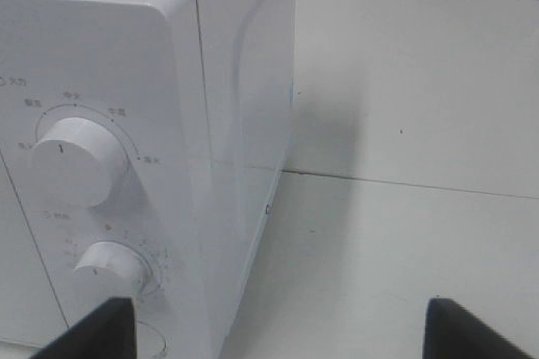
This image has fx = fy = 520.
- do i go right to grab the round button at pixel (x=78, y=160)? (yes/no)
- no
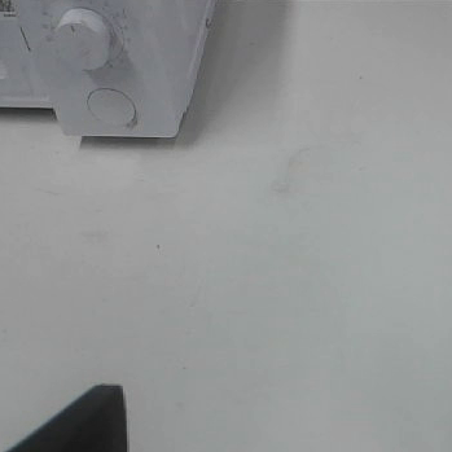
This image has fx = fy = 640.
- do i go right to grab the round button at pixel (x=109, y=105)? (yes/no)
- no
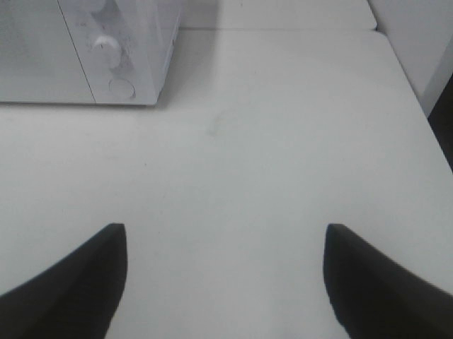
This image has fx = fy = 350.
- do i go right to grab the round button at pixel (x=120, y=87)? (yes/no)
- no
